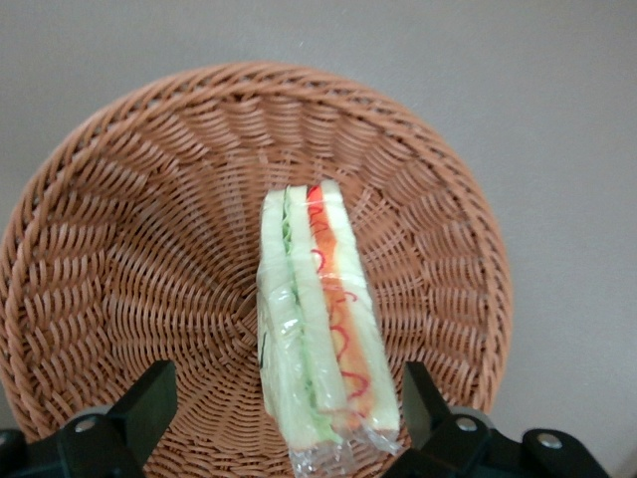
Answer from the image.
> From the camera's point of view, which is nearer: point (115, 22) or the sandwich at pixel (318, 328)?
the sandwich at pixel (318, 328)
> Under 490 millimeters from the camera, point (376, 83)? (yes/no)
yes
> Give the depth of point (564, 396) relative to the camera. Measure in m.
~0.300 meters
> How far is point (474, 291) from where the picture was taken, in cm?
~23.7 centimeters
